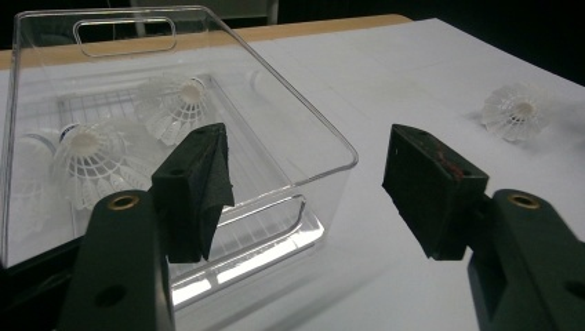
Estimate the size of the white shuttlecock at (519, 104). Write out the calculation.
True size ≈ 6.4 cm
Opposite edges: (506, 139), (527, 84)
Size in pixels = √((527 − 506)² + (139 − 84)²) = 59 px
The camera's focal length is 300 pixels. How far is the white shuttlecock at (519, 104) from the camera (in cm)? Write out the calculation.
Distance from the camera = focal length × true size / size in pixels = 300 × 6.4 / 59 = 32.5 cm
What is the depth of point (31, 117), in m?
0.184
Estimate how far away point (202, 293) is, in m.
0.174
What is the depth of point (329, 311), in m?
0.178
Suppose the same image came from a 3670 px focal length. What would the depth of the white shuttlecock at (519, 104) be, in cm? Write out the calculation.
Distance from the camera = focal length × true size / size in pixels = 3670 × 6.4 / 59 = 398.1 cm
